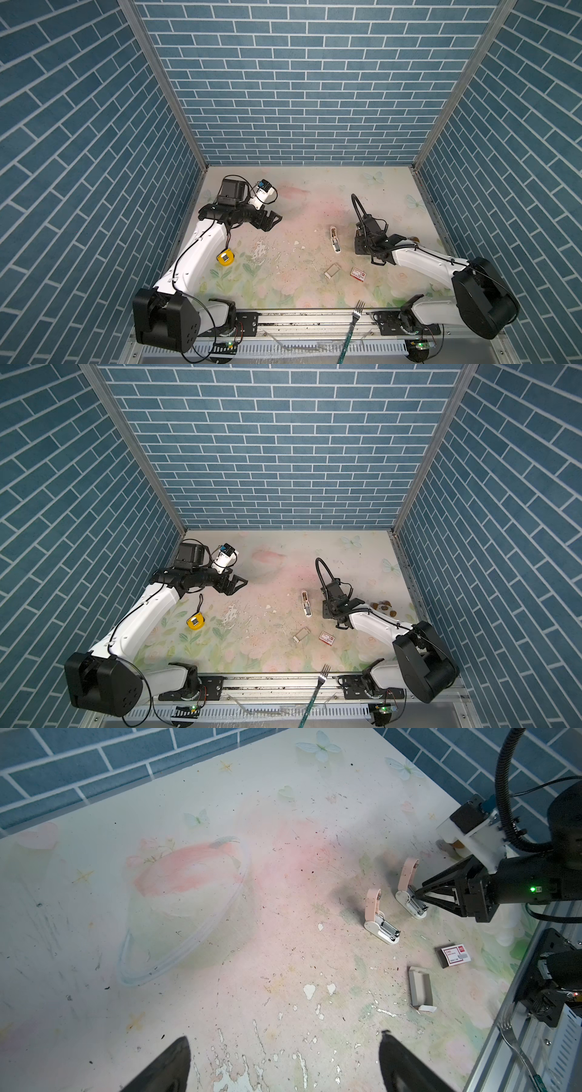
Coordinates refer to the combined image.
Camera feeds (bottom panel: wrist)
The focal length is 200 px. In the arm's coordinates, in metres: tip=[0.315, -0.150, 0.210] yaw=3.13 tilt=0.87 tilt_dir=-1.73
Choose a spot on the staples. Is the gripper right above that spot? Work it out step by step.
Staples: pixel (420, 988)
Where the gripper would land: (255, 1027)
Gap right in the picture: about 0.268 m
Gap up in the picture: about 0.050 m
Picture right, in the arm's axes = (cos(yaw), sin(yaw)) = (cos(3.13), sin(3.13)) = (-1.000, 0.012)
Picture up, in the arm's axes = (-sin(yaw), cos(yaw)) = (-0.012, -1.000)
Move = gap right * picture right + gap up * picture up = 0.268 * (-1.000, 0.012) + 0.050 * (-0.012, -1.000) = (-0.269, -0.047) m
Goal = tip + move = (0.315, -0.150) + (-0.269, -0.047) = (0.046, -0.197) m
Distance to move = sqrt((-0.269)^2 + (-0.047)^2) = 0.273 m
Lined up (within 0.02 m)? 0.273 >= 0.02, so no
